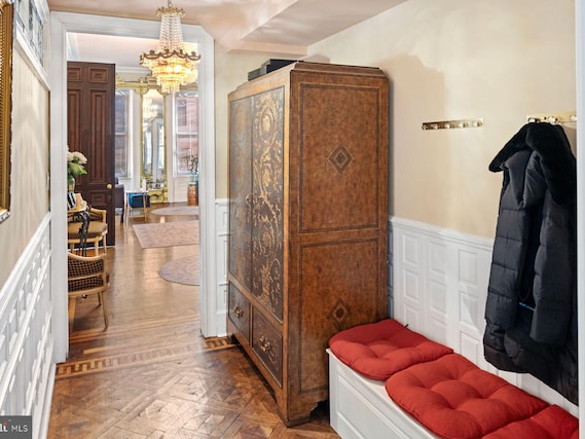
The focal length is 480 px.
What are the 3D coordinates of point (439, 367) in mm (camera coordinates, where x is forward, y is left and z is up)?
(2176, -672, -677)

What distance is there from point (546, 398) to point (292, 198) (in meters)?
1.44

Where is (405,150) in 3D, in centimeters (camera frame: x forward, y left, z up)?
(266, -63, 39)

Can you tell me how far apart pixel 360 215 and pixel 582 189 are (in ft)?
6.37

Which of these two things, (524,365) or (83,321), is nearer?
(524,365)

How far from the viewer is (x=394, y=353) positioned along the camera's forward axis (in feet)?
7.58

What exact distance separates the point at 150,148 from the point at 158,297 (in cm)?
766

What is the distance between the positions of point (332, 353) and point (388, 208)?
898mm

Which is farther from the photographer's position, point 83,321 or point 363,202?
point 83,321

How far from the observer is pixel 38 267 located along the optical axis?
8.11ft

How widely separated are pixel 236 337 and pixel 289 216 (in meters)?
1.43

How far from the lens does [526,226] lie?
1.76 metres

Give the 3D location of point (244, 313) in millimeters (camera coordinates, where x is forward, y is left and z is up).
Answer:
(3338, 340, -658)

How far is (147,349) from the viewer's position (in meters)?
3.60

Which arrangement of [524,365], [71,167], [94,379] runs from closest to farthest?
[524,365] < [94,379] < [71,167]

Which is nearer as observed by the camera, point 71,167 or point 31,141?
point 31,141

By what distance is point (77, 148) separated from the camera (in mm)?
7123

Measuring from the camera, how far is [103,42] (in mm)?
8146

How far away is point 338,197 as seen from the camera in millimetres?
2599

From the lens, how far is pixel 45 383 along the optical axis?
2688mm

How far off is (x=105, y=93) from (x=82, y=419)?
5.68m

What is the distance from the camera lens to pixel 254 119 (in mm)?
2983

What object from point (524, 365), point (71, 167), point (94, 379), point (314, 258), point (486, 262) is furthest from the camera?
point (71, 167)
